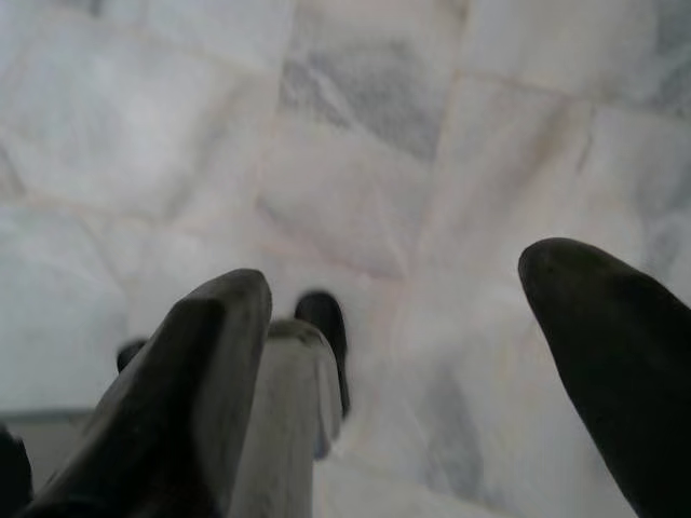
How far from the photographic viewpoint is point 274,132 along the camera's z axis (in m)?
0.641

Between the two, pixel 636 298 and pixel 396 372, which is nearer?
pixel 636 298

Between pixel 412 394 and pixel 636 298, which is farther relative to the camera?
pixel 412 394

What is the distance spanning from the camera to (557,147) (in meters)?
0.617

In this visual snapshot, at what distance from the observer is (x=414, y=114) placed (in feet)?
2.057

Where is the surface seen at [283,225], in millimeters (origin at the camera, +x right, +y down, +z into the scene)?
(-89, -35, 639)

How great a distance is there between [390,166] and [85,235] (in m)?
0.471

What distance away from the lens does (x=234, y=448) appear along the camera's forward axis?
0.224 feet

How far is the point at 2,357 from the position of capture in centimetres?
66.7

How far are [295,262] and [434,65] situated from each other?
34.7 cm

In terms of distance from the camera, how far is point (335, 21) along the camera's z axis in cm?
63.2

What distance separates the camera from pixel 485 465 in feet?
2.068

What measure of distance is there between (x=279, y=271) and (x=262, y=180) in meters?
0.135

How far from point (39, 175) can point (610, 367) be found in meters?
0.796

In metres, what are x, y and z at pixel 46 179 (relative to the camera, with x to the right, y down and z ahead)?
(-0.455, -0.105, 0.665)

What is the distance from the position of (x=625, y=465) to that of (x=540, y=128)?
63.0cm

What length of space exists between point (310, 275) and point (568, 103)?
442 mm

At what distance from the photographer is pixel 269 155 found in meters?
0.641

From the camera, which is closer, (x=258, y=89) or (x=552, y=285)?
(x=552, y=285)

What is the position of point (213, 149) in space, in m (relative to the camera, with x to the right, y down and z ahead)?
(-0.194, -0.147, 0.647)

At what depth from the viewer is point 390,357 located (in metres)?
0.630
